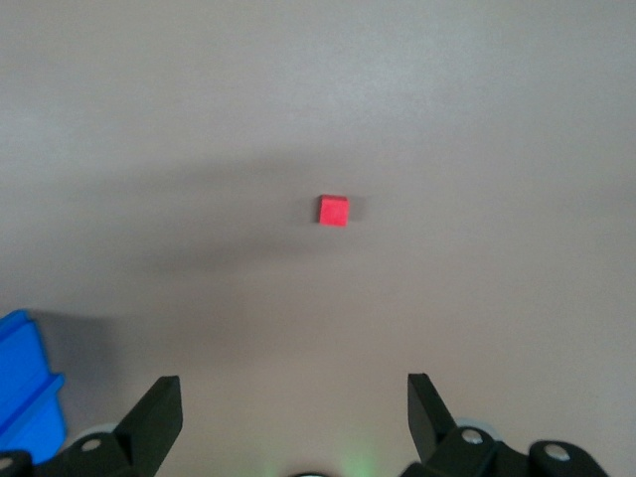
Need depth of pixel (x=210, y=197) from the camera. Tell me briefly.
Around 53.8 cm.
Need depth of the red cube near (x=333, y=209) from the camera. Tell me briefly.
Around 51.9 cm.
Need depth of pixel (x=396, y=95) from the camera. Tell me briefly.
Around 50.3 cm.
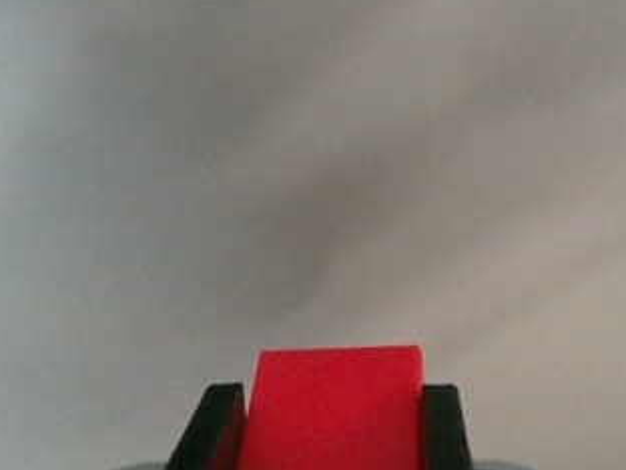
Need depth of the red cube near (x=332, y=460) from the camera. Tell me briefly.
Around 15.0 cm.
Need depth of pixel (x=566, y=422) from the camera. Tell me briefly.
Around 34.4 cm.
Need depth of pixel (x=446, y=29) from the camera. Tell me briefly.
Around 22.1 cm.
